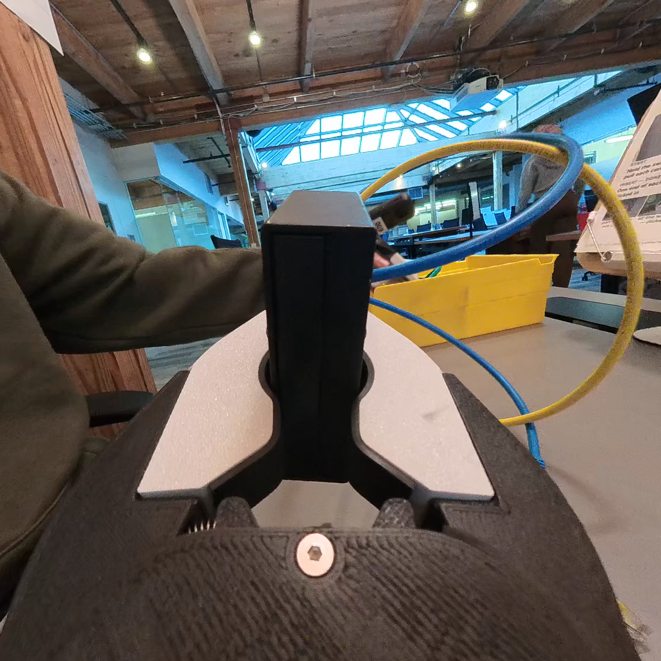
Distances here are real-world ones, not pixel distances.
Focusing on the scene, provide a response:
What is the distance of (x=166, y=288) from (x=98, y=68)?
485.9 cm

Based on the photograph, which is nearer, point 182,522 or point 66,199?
point 182,522

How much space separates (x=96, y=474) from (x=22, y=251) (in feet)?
1.310

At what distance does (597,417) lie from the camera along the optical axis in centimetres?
26.5

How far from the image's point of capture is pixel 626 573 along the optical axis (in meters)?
0.150

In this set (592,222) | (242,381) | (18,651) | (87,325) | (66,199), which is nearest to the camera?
(18,651)

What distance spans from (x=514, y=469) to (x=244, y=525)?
0.184 ft

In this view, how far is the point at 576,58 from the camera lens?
4.996m

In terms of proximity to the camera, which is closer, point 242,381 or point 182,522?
point 182,522

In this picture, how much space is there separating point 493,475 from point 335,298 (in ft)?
0.165

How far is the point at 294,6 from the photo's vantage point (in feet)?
11.443

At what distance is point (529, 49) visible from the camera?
474.6cm

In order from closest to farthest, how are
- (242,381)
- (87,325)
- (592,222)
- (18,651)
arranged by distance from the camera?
(18,651), (242,381), (87,325), (592,222)

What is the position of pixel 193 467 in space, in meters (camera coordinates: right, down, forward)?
(-0.029, 0.029, 0.065)

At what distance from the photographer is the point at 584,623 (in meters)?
0.048

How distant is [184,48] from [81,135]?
1.683 metres

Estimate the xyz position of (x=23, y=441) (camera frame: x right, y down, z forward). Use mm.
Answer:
(-254, 93, 248)

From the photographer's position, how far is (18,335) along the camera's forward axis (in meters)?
0.275

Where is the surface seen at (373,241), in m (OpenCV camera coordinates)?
(0.009, -0.018, 0.067)

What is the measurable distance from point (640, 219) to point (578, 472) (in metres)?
0.315

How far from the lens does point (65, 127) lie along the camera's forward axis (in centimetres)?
77.8

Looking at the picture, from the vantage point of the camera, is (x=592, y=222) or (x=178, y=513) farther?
(x=592, y=222)

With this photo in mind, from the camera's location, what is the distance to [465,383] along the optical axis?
35.1 centimetres
